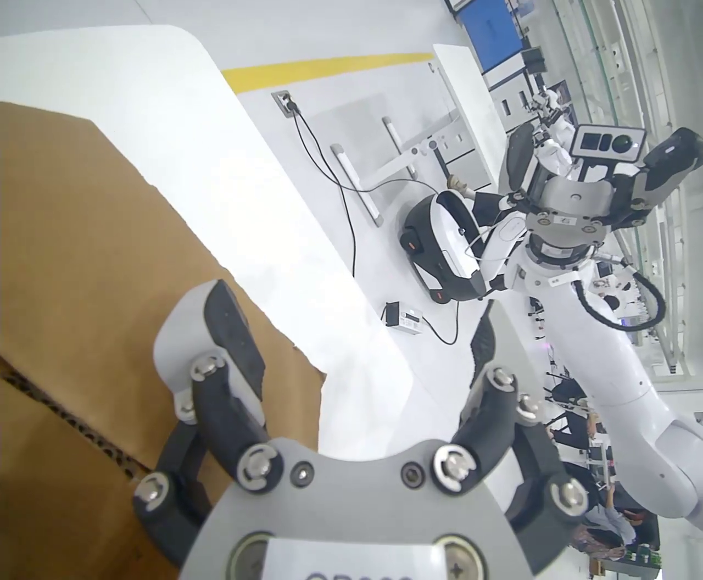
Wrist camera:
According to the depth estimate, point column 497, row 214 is 166 cm from the camera.
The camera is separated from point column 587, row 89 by 482 cm.
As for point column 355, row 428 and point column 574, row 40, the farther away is point column 574, row 40.
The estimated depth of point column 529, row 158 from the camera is 23 cm.
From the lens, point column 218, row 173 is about 27 cm away.
